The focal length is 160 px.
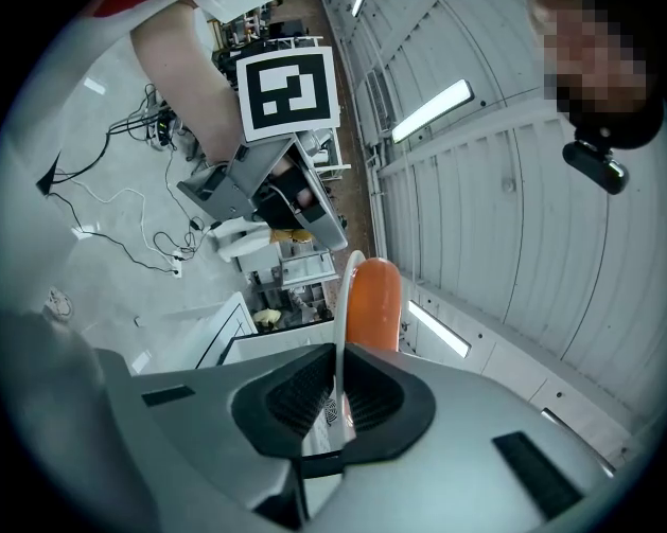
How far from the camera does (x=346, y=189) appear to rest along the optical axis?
2.91 metres

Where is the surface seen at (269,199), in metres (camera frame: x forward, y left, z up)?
(0.163, 0.070, 0.074)

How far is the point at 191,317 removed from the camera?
622mm

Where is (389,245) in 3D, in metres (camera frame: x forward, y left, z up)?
(3.356, -1.221, 0.462)

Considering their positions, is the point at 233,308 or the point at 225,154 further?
the point at 233,308

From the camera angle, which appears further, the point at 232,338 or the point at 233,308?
the point at 233,308

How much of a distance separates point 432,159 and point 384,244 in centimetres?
162.6

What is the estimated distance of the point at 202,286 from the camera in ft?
4.53

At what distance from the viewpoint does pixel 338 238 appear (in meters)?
0.18

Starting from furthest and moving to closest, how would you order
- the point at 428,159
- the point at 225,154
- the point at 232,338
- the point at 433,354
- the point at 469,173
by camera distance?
the point at 433,354
the point at 428,159
the point at 469,173
the point at 232,338
the point at 225,154

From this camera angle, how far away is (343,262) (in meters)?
3.24

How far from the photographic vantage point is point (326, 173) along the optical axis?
100.78 inches

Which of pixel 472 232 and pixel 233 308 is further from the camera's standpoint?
pixel 472 232

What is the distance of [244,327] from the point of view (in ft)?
2.18

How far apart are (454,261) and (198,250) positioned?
3018 millimetres

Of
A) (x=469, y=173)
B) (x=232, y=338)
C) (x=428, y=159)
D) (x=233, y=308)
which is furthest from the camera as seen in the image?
(x=428, y=159)

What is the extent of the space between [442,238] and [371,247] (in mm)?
1539

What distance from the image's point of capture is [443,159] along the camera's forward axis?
4.876ft

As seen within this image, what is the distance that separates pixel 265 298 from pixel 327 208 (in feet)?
11.04

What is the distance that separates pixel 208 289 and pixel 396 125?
3129mm

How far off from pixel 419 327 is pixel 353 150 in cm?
373.2

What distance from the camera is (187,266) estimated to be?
3.957 feet

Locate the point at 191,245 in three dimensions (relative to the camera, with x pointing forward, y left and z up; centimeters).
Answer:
(130.9, 143.4, 21.4)
